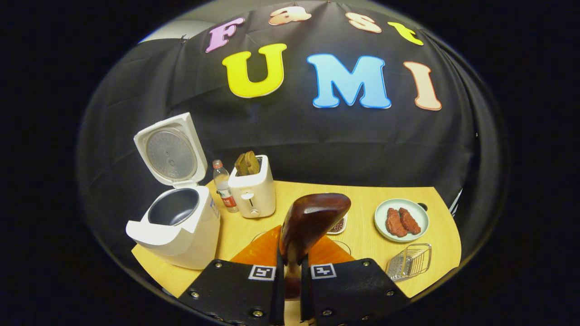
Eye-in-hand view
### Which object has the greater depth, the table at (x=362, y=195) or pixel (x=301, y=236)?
It would be the table at (x=362, y=195).

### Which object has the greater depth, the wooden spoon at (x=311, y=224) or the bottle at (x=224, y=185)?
It would be the bottle.

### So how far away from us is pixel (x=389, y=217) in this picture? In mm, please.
Approximately 356 mm.

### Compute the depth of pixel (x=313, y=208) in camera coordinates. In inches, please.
2.4 in or so.

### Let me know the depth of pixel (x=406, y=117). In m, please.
0.470 m from the camera.

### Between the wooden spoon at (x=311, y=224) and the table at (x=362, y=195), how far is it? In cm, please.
Roughly 53.2 cm in a straight line.

